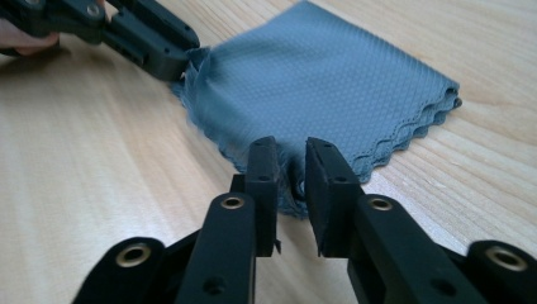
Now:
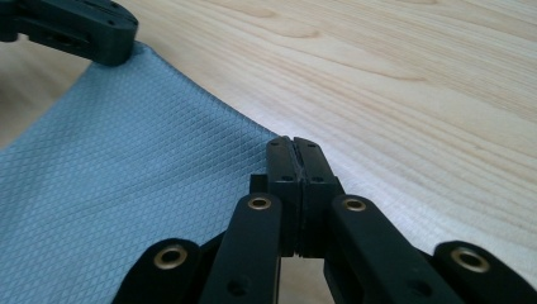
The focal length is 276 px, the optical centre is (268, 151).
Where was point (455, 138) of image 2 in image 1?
out of view
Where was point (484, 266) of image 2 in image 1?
on the gripper
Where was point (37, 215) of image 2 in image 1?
[281, 60]
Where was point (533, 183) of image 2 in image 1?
out of view
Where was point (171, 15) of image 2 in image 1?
out of view
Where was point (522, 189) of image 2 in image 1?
out of view
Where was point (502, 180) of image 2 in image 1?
out of view
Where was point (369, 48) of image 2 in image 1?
out of view
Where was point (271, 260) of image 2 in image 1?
on the gripper
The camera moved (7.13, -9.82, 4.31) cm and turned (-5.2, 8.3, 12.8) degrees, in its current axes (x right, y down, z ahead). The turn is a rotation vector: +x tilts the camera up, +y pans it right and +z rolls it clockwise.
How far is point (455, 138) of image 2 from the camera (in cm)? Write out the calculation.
Same point in image 1: out of view, so can't triangulate
Depth ≈ 12.7 cm
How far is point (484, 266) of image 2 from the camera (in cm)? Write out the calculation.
Same point in image 1: it moves with the camera, so can't triangulate
Depth ≈ 5.4 cm
